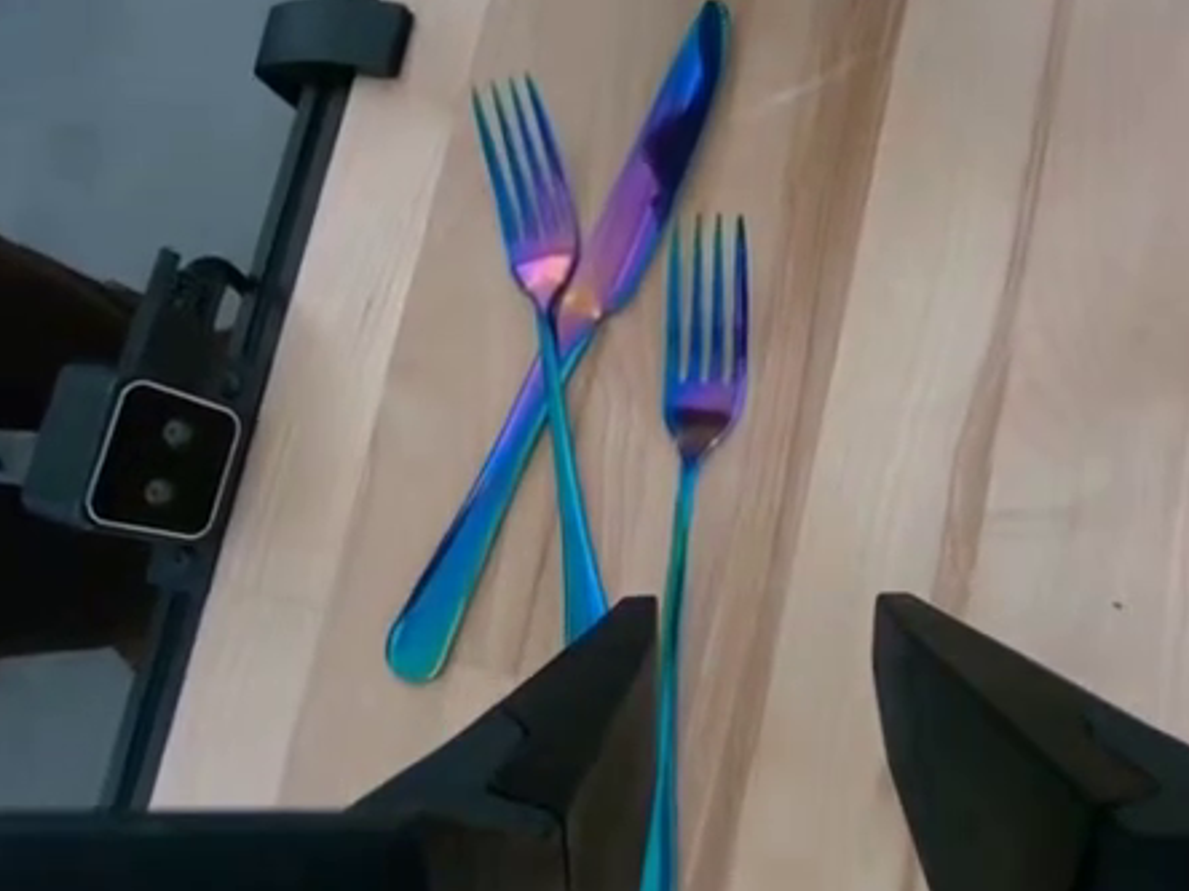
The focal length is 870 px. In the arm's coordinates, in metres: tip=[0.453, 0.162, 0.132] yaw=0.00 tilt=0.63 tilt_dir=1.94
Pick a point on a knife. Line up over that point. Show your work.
Knife: pixel (644, 153)
Spot straight below the gripper: (854, 651)
Error right in the picture ~ -0.058 m
Error up in the picture ~ 0.153 m
Picture right, in the arm's axes = (cos(yaw), sin(yaw)) = (cos(0.00), sin(0.00)) = (1.000, 0.000)
Picture up, in the arm's axes = (-sin(yaw), cos(yaw)) = (0.000, 1.000)
Move = error right * picture right + error up * picture up = -0.058 * (1.000, 0.000) + 0.153 * (0.000, 1.000) = (-0.058, 0.153) m
Goal = tip + move = (0.453, 0.162) + (-0.058, 0.153) = (0.395, 0.315) m
Length of the move = sqrt((-0.058)**2 + 0.153**2) = 0.164 m
Lined up before moving (within 0.02 m)? 0.164 >= 0.02, so no
